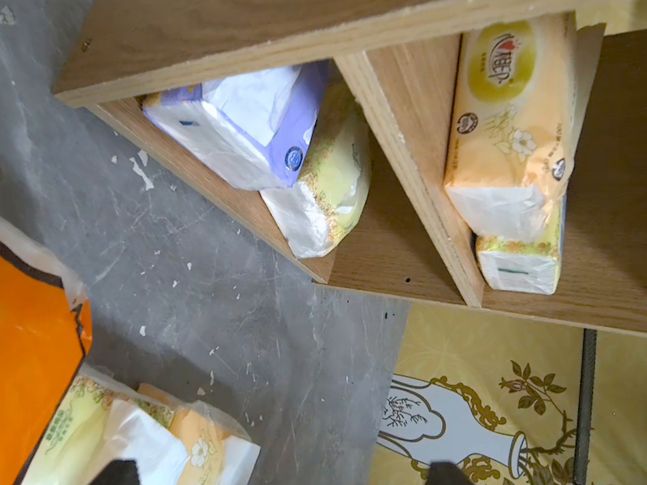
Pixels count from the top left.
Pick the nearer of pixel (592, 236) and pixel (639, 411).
Pixel (592, 236).
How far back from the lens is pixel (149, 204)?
10.5 inches.
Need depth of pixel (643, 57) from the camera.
16.5 inches.
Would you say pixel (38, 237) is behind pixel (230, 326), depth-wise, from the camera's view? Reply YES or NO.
NO.
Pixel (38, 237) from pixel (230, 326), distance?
6.9 inches.
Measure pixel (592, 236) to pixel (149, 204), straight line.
14.1 inches.
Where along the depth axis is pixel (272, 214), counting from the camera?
13.8 inches.
